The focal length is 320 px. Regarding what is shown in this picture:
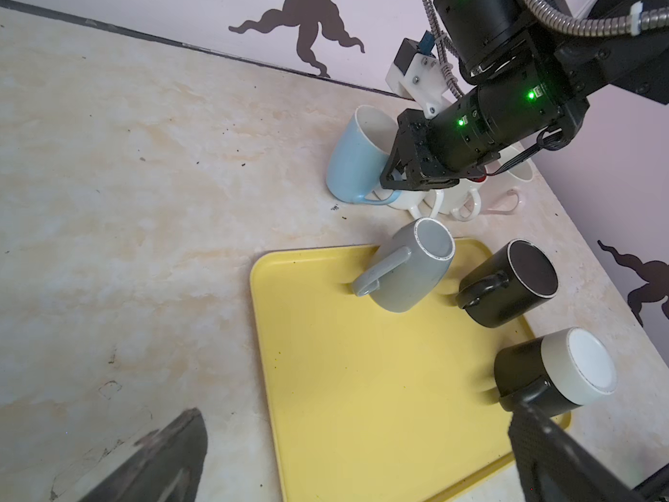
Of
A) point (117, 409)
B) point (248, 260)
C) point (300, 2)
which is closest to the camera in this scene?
point (117, 409)

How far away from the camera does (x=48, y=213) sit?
330 millimetres

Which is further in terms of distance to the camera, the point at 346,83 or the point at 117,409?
the point at 346,83

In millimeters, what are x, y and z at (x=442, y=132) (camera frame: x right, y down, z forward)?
(100, -102, 289)

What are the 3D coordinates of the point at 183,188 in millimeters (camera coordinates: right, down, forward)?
(-176, -70, 393)

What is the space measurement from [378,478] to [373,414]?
5.1 cm

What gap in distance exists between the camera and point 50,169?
0.353 meters

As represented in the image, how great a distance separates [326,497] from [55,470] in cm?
20.2

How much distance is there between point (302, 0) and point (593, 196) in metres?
0.733

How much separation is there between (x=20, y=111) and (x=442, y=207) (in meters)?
0.546

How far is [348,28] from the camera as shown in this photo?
599 mm

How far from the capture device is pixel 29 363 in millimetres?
270

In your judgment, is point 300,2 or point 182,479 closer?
point 182,479

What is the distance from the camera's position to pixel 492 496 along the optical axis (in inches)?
12.90

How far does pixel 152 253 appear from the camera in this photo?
34.4 centimetres

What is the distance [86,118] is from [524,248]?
0.552m

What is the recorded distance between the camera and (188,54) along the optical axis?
1.693 ft

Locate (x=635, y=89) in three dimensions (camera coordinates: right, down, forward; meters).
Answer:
(0.186, -0.093, 0.185)

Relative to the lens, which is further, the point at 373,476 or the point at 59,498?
the point at 373,476

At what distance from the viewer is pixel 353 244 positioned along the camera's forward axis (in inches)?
17.19

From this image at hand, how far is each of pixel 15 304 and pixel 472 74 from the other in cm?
41.8

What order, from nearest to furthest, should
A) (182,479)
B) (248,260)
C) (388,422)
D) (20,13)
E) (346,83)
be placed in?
(182,479) < (388,422) < (248,260) < (20,13) < (346,83)

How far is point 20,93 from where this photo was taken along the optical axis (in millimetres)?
385
